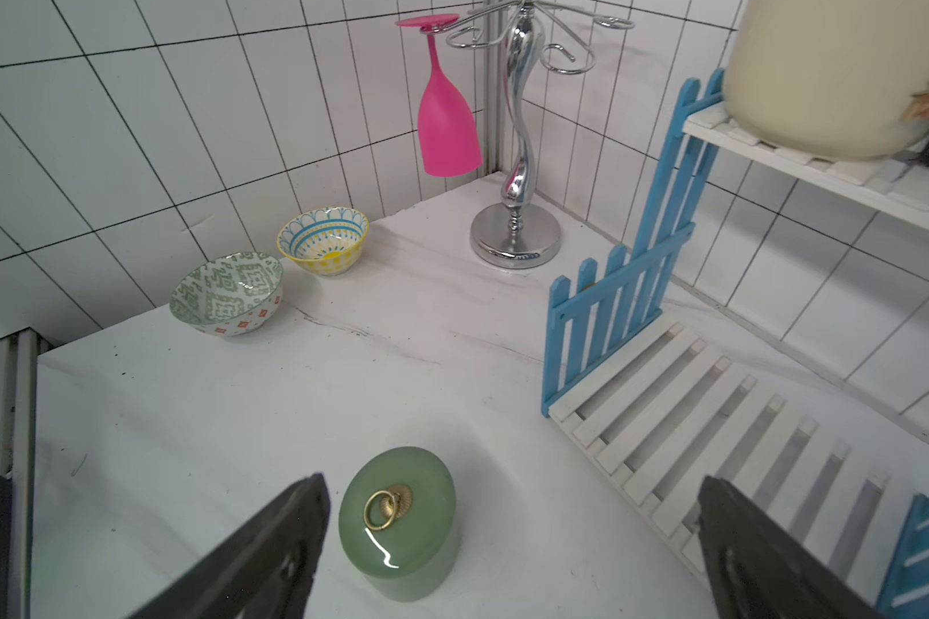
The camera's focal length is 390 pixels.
How much lateral travel brings the tool tip in line with the green canister seen at (399, 524)?
A) left by 8 centimetres B) right by 8 centimetres
A) left by 8 centimetres

How much more forward travel do the fingers need to be level with the green canister seen at (399, 524)?
A) 17 centimetres B) 10 centimetres
B) 10 centimetres

in gripper-cam coordinates, is the green canister seen at (399, 524) an up move or a down move?
A) up B) down
B) down

